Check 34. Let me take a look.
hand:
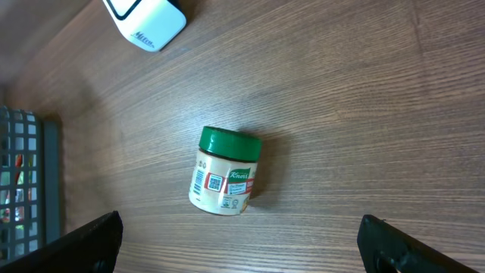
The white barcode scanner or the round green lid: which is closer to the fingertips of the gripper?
the round green lid
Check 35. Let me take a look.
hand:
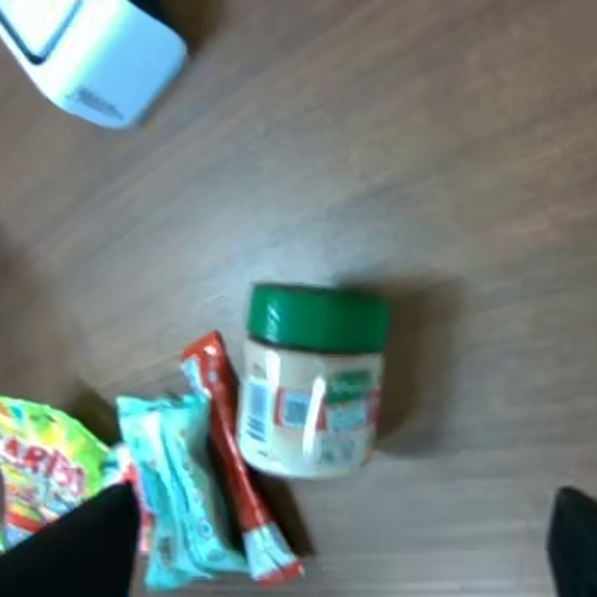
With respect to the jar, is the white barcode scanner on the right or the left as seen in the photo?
left
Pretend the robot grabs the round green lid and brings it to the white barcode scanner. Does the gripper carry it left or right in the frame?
left
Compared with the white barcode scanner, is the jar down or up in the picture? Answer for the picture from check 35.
down
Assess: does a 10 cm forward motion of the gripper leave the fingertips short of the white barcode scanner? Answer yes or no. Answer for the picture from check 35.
yes
